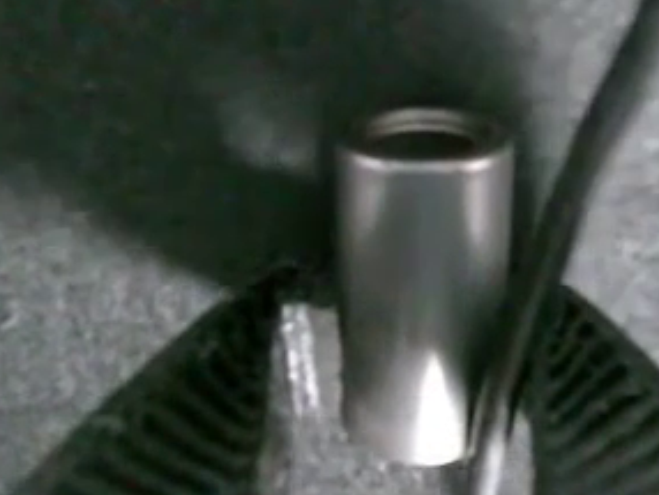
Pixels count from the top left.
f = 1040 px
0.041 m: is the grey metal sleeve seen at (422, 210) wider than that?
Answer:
no
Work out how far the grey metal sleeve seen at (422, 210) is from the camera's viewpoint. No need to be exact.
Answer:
10 cm
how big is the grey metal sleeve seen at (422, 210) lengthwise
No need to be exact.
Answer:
4 cm
